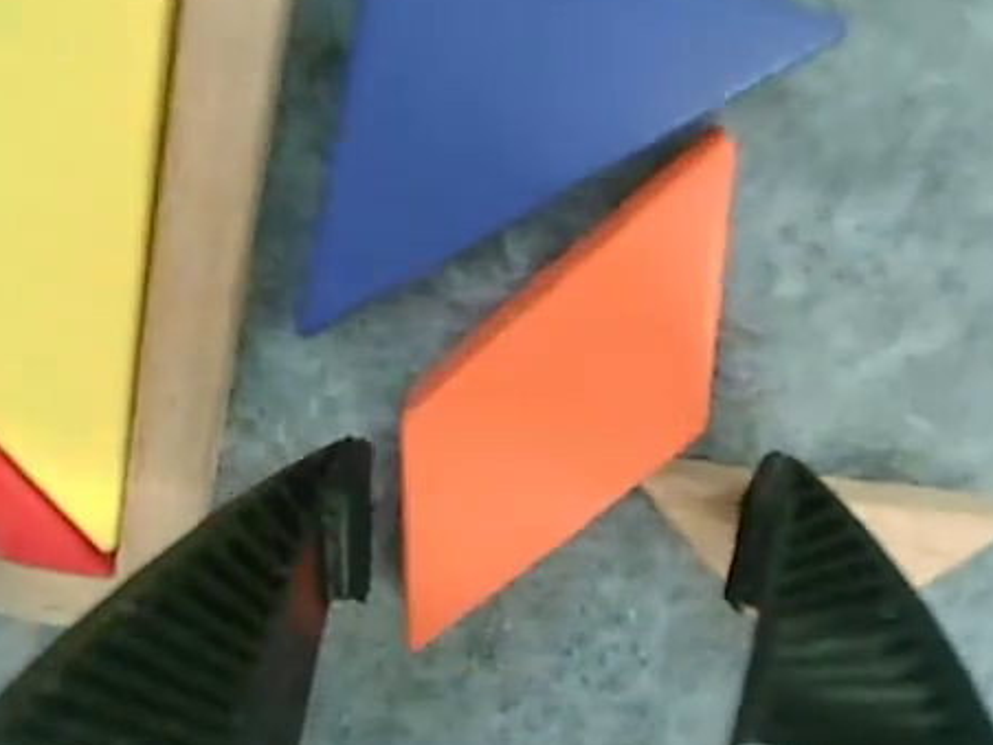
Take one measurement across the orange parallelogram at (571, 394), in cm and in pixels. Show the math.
Physical size: about 2.6 cm
Edges: (499, 310), (643, 479)
Size in pixels = sqrt((643 - 499)^2 + (479 - 310)^2) = 222 px
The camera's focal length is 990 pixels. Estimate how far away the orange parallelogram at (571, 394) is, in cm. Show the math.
Depth = focal length * physical size / size in pixels = 990 * 2.6 / 222 = 11.6 cm
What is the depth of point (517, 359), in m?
0.11
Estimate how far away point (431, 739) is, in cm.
14.6
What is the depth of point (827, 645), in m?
0.09
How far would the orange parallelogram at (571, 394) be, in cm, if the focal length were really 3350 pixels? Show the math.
Depth = focal length * physical size / size in pixels = 3350 * 2.6 / 222 = 39.2 cm
